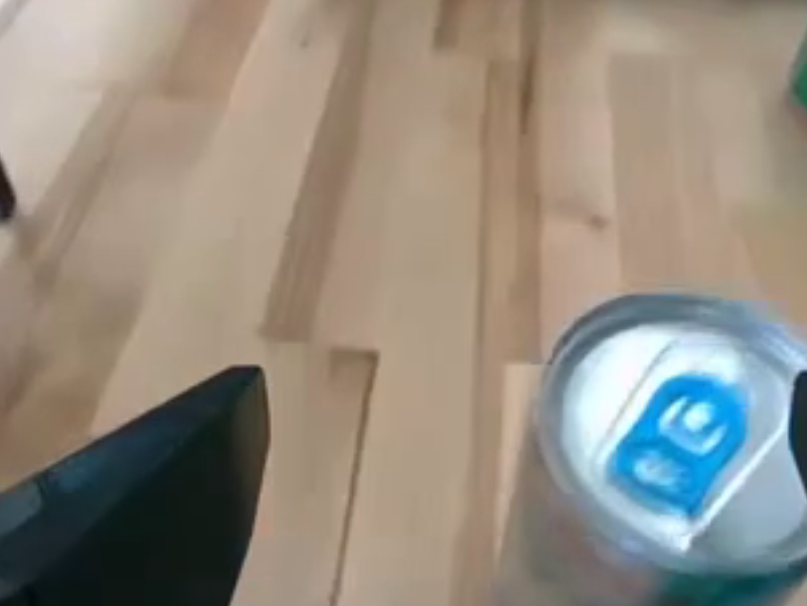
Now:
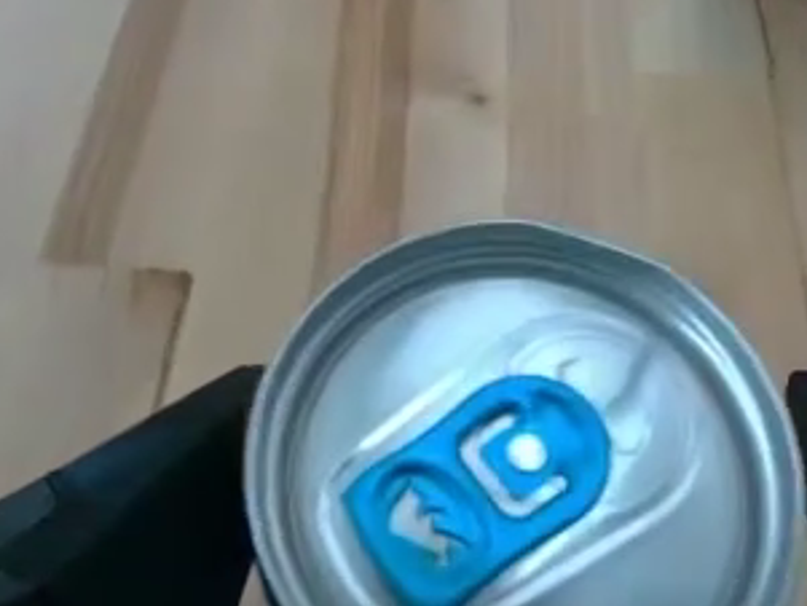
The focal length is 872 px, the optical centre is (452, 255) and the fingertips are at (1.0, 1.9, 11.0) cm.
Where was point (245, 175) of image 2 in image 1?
[415, 278]
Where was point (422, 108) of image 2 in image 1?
[551, 230]
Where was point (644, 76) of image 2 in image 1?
[729, 208]
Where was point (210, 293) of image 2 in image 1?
[393, 367]
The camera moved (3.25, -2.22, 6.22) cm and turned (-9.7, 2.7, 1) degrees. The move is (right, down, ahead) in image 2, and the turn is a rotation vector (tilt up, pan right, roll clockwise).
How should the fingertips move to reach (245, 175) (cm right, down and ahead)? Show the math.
In image 1: (415, 278)
Lens distortion: small
Without the rotation = (415, 278) rotated by (9.7, -2.7, -1) degrees = (372, 130)
Parallax in x = 372 − 245 = 127 px
Pixels from centre = 372 − 452 = -80 px
Depth = (focal length × move right − pixels from centre × move ahead) ÷ parallax = (872 × 3.25 − (-80) × 6.22) ÷ 127 = (2834 − (-497.6)) ÷ 127 = 3331.6 ÷ 127 = 26.2 cm
Right of the camera = (x − centre x) × depth ÷ focal length = (245 − 452) × 26.2 ÷ 872 = -6.2 cm
Down from the camera = (y − centre y) × depth ÷ focal length = (175 − 255) × 26.2 ÷ 872 = -2.4 cm
From the fingertips = (right, down, depth) − fingertips = (-6.2, -2.4, 26.2) − (1.0, 1.9, 11.0) = (-7.2, -4.3, 15.2) cm
Would the fingertips close on that exact spot? no
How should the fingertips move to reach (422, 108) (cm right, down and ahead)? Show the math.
In image 1: (551, 230)
Lens distortion: small
Without the rotation = (551, 230) rotated by (9.7, -2.7, -1) degrees = (509, 79)
Parallax in x = 509 − 422 = 87 px
Pixels from centre = 509 − 452 = 57 px
Depth = (focal length × move right − pixels from centre × move ahead) ÷ parallax = (872 × 3.25 − 57 × 6.22) ÷ 87 = (2834 − 354.54) ÷ 87 = 2479.46 ÷ 87 = 28.5 cm
Right of the camera = (x − centre x) × depth ÷ focal length = (422 − 452) × 28.5 ÷ 872 = -1.0 cm
Down from the camera = (y − centre y) × depth ÷ focal length = (108 − 255) × 28.5 ÷ 872 = -4.8 cm
From the fingertips = (right, down, depth) − fingertips = (-1.0, -4.8, 28.5) − (1.0, 1.9, 11.0) = (-2.0, -6.7, 17.5) cm
Would the fingertips close on that exact spot? no
